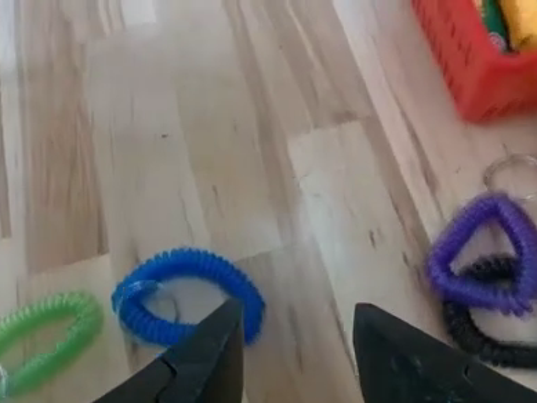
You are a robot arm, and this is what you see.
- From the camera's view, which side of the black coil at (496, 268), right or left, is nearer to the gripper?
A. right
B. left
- B. left
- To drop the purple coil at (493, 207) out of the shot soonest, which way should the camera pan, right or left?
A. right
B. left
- B. left
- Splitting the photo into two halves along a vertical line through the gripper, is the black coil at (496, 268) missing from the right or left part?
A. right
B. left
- B. left
